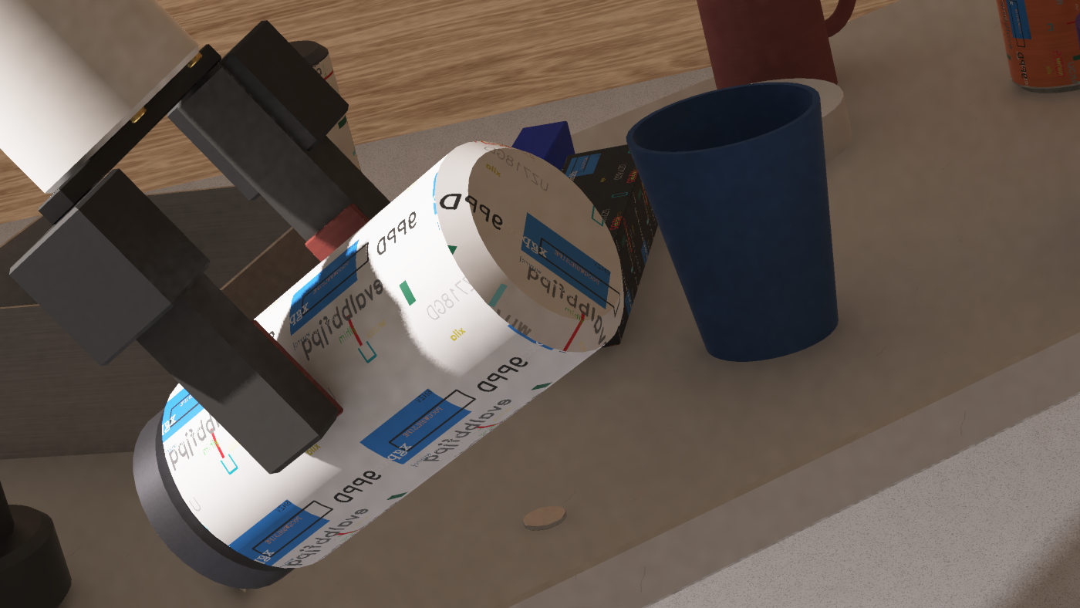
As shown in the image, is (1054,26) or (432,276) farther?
(1054,26)

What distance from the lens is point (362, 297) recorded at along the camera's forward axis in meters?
0.768

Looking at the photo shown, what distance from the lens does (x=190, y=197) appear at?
1.519m

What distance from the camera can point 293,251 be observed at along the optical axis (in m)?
1.416

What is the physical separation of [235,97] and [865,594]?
196.0 centimetres

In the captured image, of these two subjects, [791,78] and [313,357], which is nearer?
[313,357]

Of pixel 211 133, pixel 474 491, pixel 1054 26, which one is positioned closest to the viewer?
pixel 211 133

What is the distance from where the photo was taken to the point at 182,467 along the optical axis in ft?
2.670

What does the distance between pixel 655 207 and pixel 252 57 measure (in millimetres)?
521

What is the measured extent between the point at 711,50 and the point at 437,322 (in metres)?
0.944

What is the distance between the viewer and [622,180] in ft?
4.933

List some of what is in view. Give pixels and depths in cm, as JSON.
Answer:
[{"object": "jar", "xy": [396, 361], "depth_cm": 76.5}]

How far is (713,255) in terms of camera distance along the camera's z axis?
1312mm

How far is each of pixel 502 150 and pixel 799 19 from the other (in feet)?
2.961

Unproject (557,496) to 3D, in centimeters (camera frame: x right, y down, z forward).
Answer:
(0.7, 8.1, 124.7)

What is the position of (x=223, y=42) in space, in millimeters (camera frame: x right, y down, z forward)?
(-472, -390, 4428)

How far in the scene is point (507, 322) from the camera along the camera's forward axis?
74.8 centimetres

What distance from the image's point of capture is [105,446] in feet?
4.657
